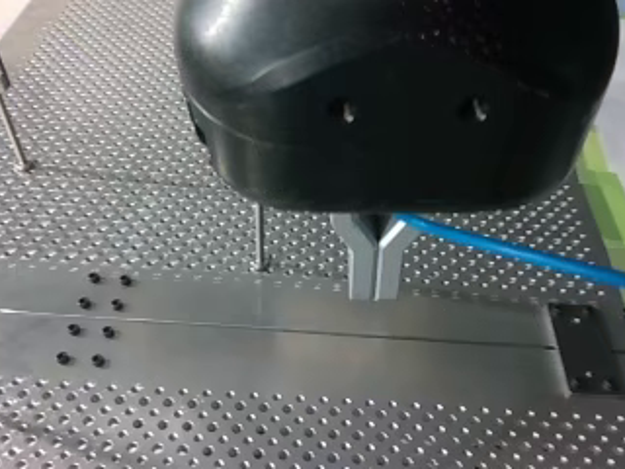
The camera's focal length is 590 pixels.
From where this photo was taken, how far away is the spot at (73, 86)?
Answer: 80.3cm.
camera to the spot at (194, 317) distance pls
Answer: Close to 56.3cm.
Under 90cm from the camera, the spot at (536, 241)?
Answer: Yes.
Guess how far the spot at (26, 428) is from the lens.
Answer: 48.0cm.
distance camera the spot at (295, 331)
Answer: I'd say 56.0cm.
